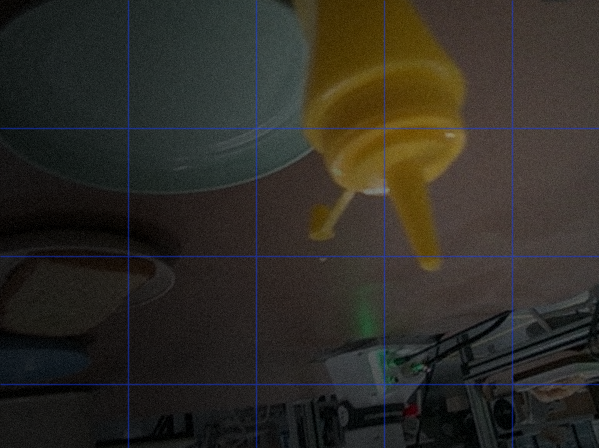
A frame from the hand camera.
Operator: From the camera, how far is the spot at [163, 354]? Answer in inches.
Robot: 39.2
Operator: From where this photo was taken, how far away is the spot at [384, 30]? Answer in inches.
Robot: 6.0
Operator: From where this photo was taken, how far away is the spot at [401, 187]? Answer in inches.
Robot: 6.0
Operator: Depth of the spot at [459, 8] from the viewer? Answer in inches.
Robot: 12.8
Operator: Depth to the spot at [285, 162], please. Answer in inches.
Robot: 15.9
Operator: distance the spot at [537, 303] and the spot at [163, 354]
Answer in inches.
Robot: 25.3
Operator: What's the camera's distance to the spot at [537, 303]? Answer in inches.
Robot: 40.6
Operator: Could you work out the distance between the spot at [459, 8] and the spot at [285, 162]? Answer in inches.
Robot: 5.9
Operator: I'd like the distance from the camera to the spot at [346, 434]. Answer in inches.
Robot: 44.9
